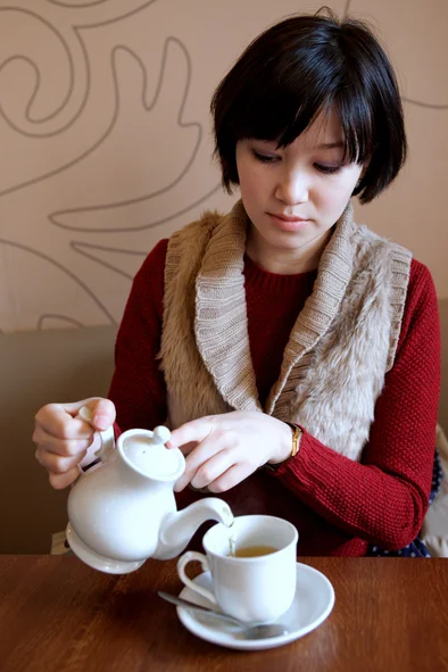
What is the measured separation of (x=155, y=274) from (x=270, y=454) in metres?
0.45

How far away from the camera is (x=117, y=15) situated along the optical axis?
136 centimetres

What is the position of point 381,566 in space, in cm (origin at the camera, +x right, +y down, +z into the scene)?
(18, 26, 80)

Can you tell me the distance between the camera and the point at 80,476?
778mm

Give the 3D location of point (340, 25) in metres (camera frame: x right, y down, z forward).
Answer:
(0.17, -0.44, 1.02)

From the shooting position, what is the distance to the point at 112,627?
0.73m

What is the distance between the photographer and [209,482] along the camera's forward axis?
31.1 inches

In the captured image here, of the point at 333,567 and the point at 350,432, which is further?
the point at 350,432

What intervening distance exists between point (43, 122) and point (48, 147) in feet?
0.16

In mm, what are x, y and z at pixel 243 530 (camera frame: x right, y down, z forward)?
(21, 206, 755)

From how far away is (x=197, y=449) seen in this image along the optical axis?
79 cm

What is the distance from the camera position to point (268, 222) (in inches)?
40.2

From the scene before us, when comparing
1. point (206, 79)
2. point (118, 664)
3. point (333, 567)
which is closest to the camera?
point (118, 664)

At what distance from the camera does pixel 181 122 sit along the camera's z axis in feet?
4.60

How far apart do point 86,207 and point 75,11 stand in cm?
37

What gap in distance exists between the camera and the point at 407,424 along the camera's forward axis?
1055 mm

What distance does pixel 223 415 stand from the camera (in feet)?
2.77

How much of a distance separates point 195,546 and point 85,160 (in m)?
0.78

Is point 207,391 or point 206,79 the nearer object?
point 207,391

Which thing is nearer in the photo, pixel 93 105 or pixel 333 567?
pixel 333 567

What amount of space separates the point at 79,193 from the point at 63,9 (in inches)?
13.6

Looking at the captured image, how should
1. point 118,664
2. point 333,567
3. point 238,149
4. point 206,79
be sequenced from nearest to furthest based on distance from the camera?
point 118,664, point 333,567, point 238,149, point 206,79

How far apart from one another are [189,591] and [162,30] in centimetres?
104
